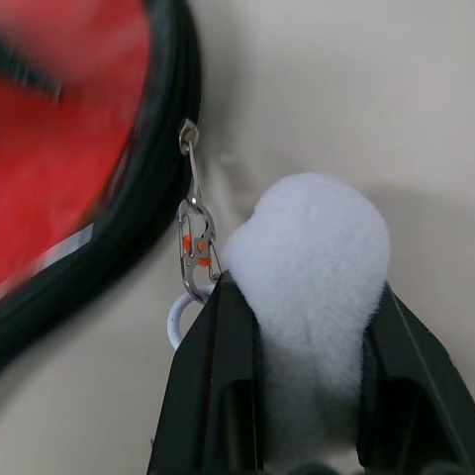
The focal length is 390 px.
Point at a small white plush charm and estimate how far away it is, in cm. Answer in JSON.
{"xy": [307, 259], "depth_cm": 6.7}
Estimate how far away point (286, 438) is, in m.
0.065
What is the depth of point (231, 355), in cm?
6.0
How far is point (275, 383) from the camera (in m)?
0.065
